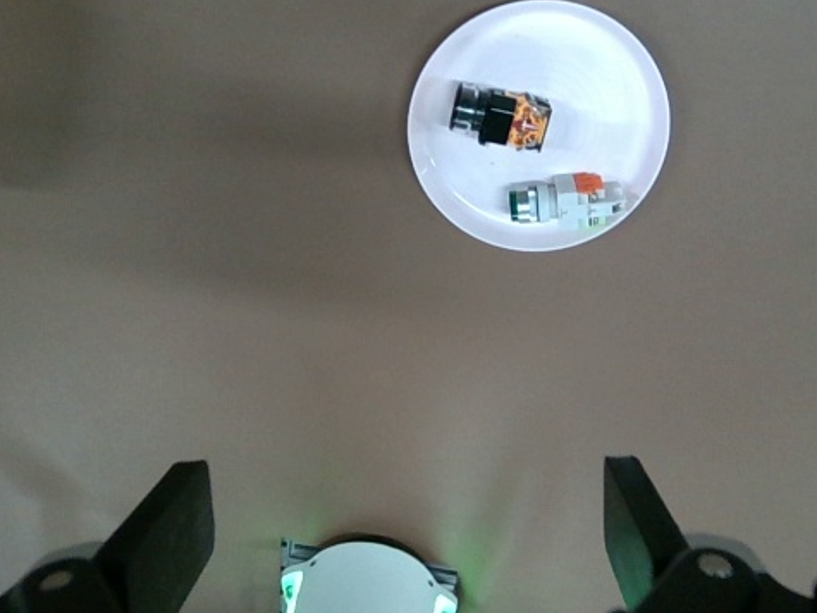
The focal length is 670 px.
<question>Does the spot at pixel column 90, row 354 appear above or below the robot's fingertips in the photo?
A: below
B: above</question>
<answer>B</answer>
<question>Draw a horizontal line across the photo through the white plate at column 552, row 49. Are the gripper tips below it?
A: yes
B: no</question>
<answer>A</answer>
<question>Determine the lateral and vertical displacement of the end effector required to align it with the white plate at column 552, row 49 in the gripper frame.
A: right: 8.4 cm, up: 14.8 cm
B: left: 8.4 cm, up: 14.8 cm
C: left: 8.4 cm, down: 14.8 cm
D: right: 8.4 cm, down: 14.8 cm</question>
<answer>A</answer>
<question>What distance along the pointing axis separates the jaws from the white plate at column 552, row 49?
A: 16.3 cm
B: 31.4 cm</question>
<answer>B</answer>
